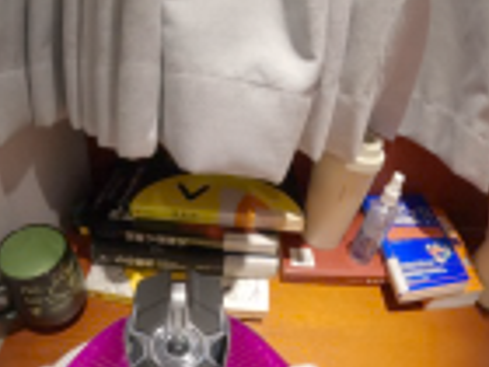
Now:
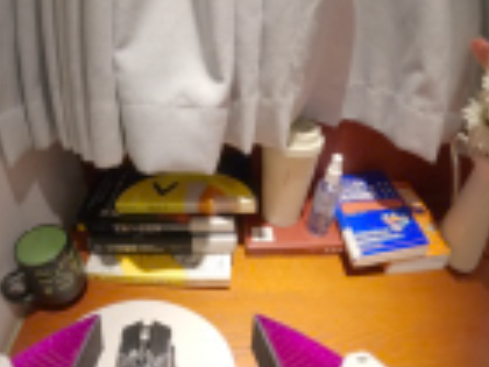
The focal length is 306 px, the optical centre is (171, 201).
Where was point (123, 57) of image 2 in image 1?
[177, 7]
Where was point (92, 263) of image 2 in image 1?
[94, 278]
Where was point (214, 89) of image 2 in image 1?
[301, 68]
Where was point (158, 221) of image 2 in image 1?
[184, 233]
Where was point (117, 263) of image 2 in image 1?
[125, 280]
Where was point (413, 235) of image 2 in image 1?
[456, 270]
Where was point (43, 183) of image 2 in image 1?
[41, 171]
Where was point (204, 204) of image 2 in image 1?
[243, 216]
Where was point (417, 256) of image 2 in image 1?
[457, 292]
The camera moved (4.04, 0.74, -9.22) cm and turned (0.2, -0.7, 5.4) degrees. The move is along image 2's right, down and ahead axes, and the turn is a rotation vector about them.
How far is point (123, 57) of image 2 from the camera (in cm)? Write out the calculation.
In image 1: (177, 7)
Lens distortion: too large to triangulate
Depth by eye ≈ 27.2 cm
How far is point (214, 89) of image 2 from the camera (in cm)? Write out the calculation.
In image 1: (301, 68)
Lens distortion: too large to triangulate
Depth by eye ≈ 27.0 cm
